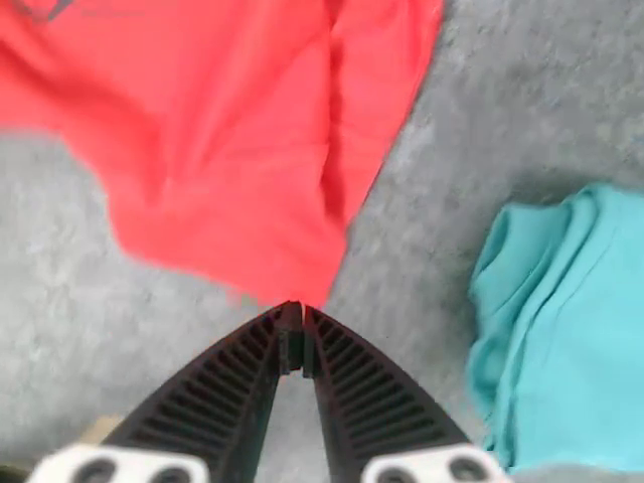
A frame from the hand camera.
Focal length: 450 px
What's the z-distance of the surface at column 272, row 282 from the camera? about 237 millimetres
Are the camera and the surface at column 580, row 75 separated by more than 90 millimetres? yes
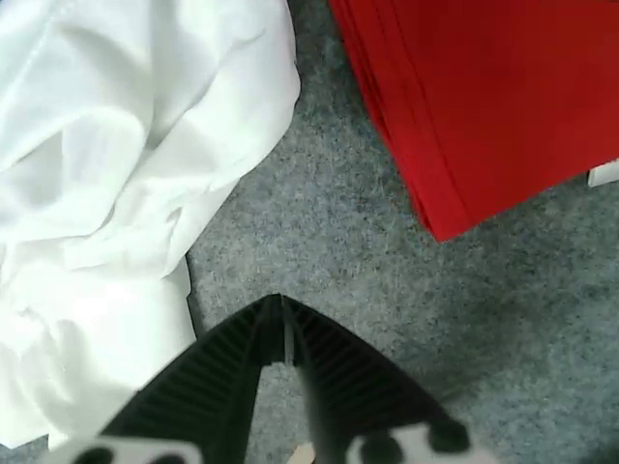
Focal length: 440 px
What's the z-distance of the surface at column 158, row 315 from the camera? about 194 millimetres
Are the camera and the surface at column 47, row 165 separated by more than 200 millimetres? no
